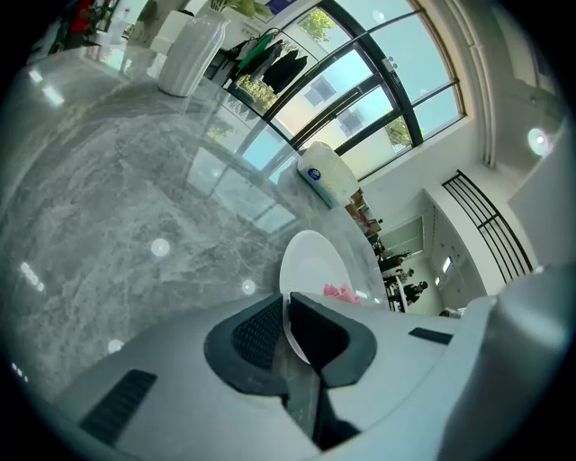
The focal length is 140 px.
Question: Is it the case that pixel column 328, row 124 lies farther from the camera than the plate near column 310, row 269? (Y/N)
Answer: Y.

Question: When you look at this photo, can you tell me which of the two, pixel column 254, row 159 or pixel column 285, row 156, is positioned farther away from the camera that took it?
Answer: Pixel column 285, row 156.

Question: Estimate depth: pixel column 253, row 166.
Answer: Around 16.8cm.

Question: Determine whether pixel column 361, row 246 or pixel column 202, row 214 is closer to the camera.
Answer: Pixel column 202, row 214.

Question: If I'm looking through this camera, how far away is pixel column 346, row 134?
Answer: Around 237.4cm.

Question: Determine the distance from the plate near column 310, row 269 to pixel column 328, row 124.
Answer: Around 310.4cm.

